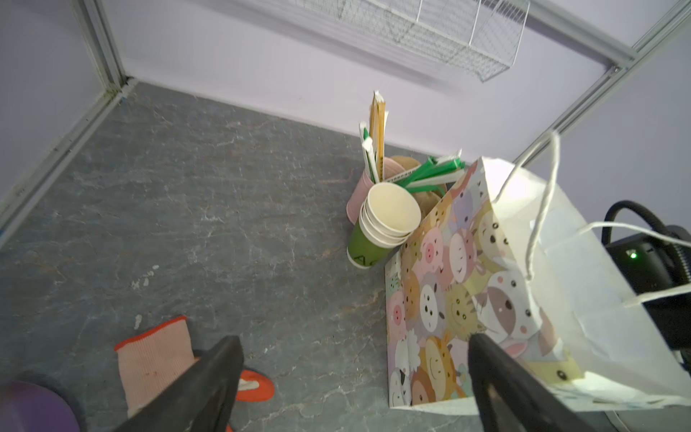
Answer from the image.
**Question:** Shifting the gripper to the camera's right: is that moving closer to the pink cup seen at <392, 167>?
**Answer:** yes

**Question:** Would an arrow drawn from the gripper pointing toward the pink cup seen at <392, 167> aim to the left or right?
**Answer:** right

